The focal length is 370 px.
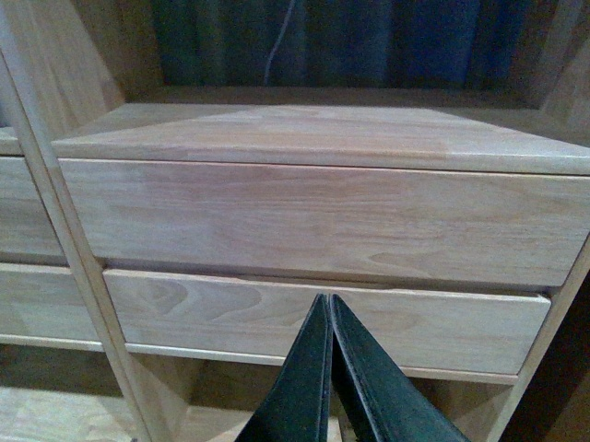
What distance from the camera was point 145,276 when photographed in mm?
474

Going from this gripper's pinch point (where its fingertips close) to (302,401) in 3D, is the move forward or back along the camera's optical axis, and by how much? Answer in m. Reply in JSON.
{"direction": "back", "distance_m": 0.038}

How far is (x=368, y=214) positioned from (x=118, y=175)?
267mm

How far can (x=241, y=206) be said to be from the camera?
391 mm

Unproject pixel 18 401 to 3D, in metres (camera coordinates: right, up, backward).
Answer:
(-0.693, -0.445, -0.913)

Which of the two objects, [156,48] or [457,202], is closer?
[457,202]

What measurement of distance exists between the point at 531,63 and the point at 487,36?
162mm

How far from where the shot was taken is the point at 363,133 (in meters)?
0.389

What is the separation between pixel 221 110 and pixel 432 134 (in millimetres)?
270

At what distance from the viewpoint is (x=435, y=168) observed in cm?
34.4

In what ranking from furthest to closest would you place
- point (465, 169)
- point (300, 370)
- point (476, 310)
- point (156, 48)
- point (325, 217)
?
point (156, 48), point (476, 310), point (325, 217), point (465, 169), point (300, 370)

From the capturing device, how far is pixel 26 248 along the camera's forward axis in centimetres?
47.1

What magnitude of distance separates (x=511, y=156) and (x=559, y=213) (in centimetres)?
8.3

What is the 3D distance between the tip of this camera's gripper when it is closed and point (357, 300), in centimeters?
36.4

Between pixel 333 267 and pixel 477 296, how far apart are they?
0.573 ft

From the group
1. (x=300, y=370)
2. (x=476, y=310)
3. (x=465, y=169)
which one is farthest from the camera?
(x=476, y=310)

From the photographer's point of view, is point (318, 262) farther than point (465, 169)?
Yes

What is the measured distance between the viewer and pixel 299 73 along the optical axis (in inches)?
26.42

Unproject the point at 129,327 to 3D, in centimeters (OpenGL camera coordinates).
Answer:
(-24.3, -15.0, -53.4)

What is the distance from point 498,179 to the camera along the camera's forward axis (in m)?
0.342

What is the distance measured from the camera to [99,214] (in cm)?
42.1

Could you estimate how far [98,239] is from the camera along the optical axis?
0.445 metres

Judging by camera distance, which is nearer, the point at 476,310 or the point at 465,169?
the point at 465,169

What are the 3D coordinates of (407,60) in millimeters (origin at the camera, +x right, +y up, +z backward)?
(199, 291, -643)

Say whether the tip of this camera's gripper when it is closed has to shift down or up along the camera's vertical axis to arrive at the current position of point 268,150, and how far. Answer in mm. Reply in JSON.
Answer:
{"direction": "up", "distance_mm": 95}

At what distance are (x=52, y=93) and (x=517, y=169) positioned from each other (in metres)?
0.473

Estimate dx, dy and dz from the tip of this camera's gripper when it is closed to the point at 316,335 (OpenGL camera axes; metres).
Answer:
(-0.003, -0.002, 0.021)
